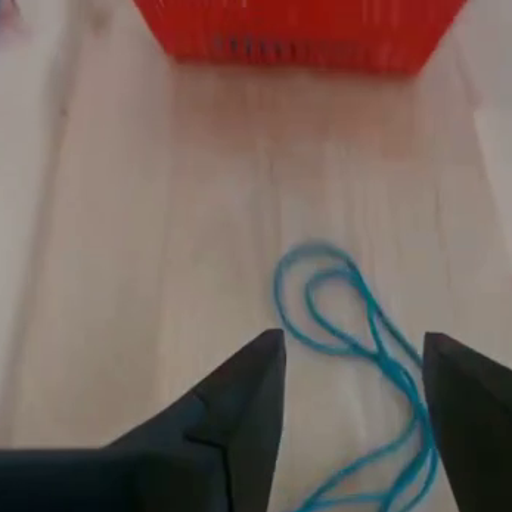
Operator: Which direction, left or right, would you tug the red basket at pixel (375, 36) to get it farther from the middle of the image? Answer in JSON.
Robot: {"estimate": "right"}
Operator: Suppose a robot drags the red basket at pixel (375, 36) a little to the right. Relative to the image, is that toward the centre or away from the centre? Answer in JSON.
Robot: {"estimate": "away from the centre"}
